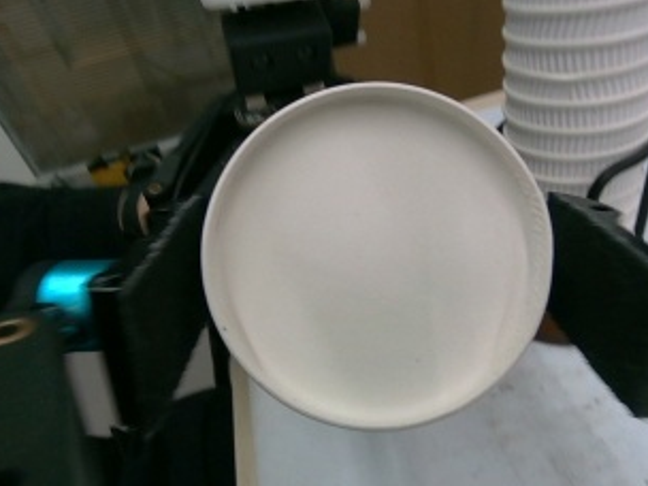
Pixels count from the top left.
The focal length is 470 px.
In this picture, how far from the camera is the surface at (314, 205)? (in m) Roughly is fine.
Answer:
About 0.09 m
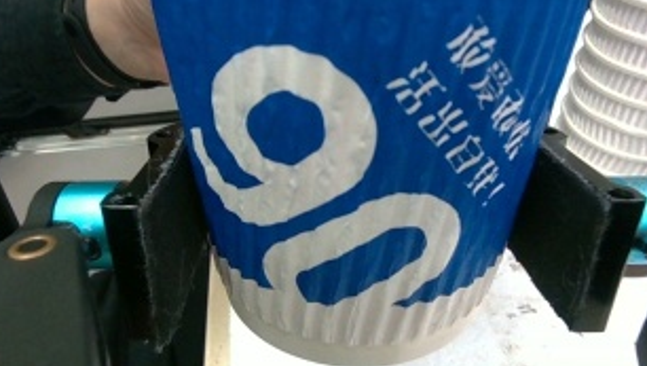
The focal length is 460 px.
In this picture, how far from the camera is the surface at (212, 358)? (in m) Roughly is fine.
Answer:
About 0.24 m
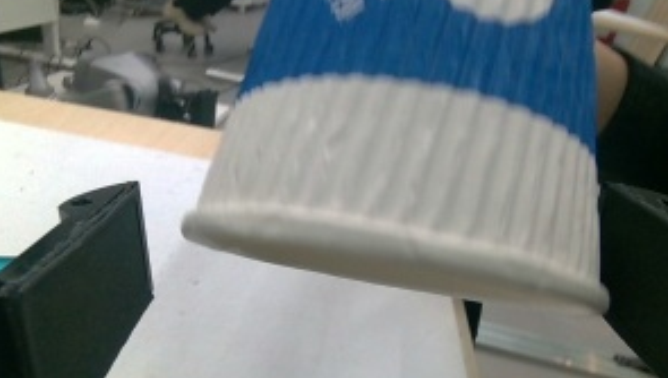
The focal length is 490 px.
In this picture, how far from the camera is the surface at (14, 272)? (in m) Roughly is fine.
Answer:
About 0.06 m
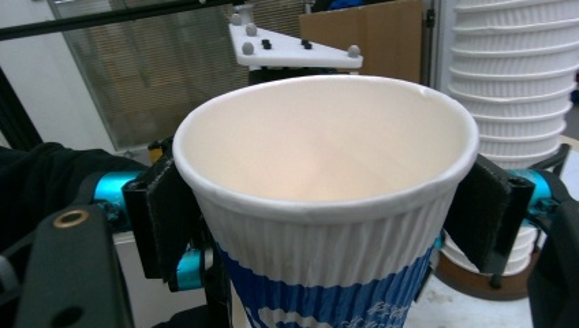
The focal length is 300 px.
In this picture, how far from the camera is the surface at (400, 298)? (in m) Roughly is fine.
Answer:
About 0.07 m
